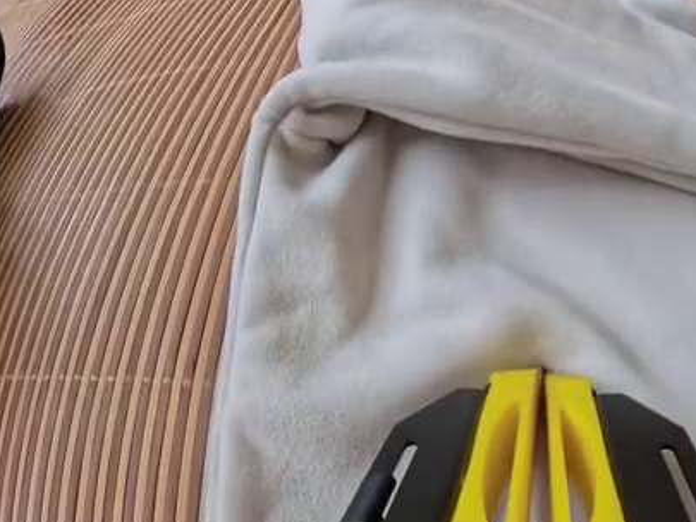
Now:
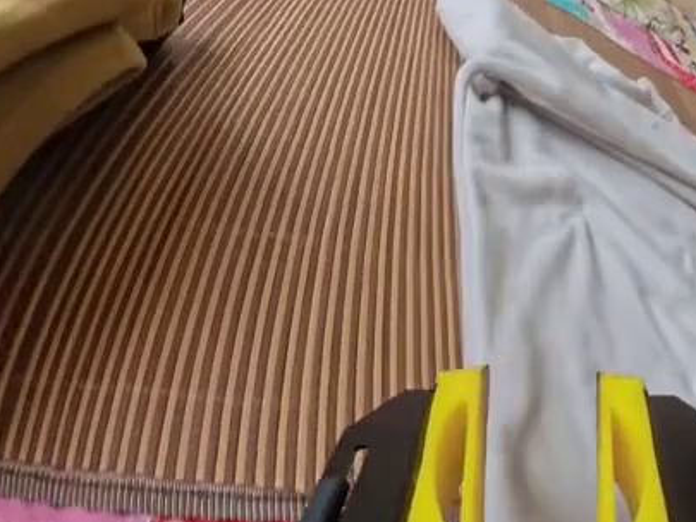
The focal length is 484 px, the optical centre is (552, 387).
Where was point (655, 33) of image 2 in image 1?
out of view
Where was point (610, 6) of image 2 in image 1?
out of view
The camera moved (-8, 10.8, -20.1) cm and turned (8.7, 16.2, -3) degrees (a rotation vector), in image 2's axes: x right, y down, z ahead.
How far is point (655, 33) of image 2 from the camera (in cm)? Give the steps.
Match in image 1: out of view, so can't triangulate
Depth ~ 107.3 cm
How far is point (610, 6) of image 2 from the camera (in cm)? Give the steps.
Match in image 1: out of view, so can't triangulate
Depth ~ 102.8 cm
